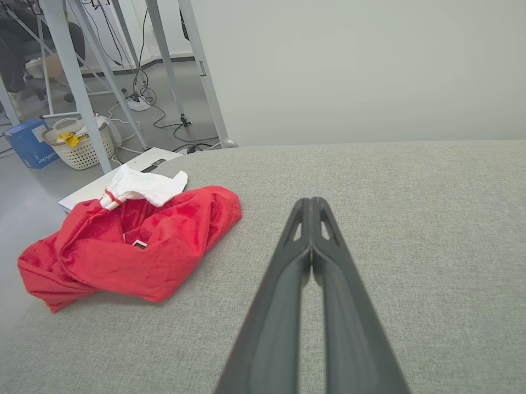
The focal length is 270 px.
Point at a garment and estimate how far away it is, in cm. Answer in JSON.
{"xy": [88, 260], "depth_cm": 21.7}
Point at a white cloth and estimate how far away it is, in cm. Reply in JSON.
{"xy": [134, 185], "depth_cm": 29.6}
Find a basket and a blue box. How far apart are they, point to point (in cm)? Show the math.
Basket: at (78, 155), depth ≈ 105.6 cm
Blue box: at (36, 154), depth ≈ 113.0 cm
Gap in the image plane ≈ 26.4 cm
Depth gap = 113.0 − 105.6 = 7.4 cm
Straight-line distance = √(gap in the image plane² + depth gap²) = √(26.4² + 7.4²) = 27.4 cm
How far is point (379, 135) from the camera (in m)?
0.638
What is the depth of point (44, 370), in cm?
19.9
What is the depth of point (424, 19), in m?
0.480
